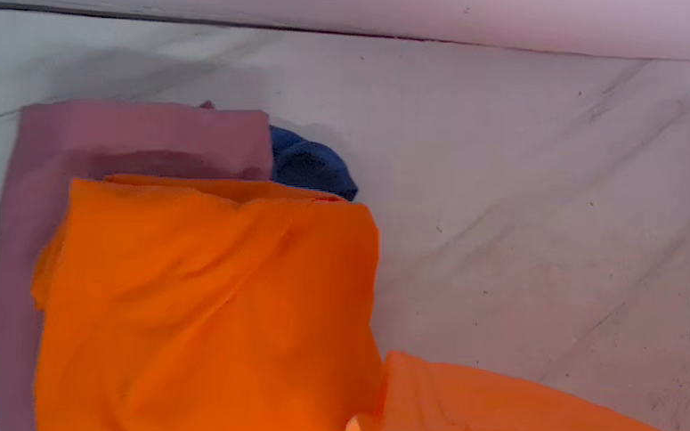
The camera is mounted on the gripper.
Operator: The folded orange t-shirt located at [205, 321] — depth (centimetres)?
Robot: The camera is 37.9 cm from the folded orange t-shirt located at [205, 321].
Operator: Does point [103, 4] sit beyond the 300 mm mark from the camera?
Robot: yep
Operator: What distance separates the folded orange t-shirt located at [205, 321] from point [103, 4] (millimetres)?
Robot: Approximately 293 mm.
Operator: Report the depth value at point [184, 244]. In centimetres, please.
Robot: Approximately 38.2 cm.
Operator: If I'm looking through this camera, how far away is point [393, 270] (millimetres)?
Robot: The camera is 495 mm from point [393, 270].
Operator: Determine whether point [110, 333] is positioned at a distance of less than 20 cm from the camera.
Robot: nope
